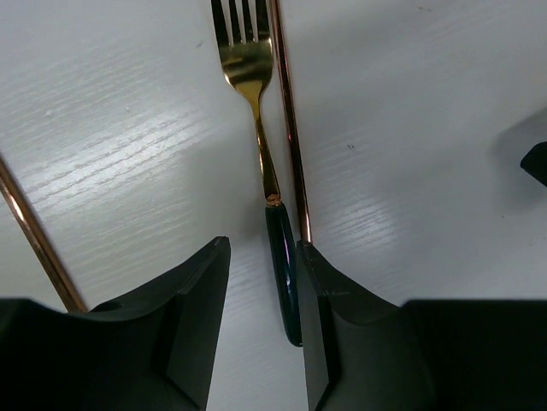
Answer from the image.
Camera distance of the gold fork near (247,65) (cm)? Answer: approx. 15.3 cm
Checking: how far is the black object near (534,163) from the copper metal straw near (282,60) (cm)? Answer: approx. 12.2 cm
